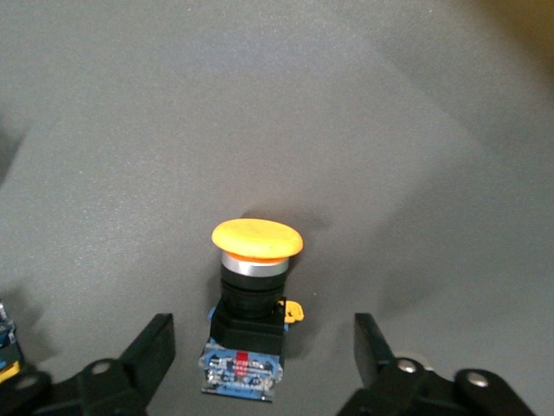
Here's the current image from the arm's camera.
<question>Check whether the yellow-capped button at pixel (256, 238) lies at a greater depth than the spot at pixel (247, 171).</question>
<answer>no</answer>
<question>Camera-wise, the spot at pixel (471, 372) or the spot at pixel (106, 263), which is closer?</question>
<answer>the spot at pixel (471, 372)</answer>
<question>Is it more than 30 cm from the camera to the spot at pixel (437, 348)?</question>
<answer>no</answer>
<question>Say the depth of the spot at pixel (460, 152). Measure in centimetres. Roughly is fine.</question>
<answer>16 cm</answer>
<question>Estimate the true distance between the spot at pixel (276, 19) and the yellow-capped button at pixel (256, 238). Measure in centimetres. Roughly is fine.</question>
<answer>10 cm</answer>
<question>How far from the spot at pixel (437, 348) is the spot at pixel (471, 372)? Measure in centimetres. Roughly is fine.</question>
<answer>8 cm</answer>
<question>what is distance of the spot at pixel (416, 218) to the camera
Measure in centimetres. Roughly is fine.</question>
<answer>16 cm</answer>
